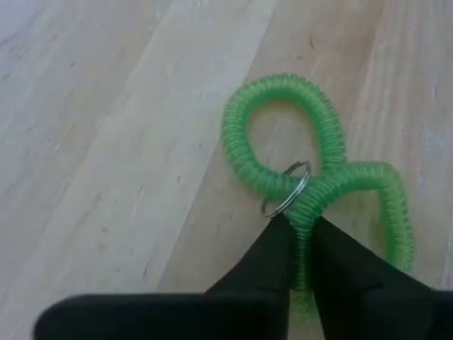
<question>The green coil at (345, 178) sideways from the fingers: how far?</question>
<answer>Around 0.014 m to the right.</answer>
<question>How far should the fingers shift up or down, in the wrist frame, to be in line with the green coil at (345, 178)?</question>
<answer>I'd say 0.022 m up.</answer>
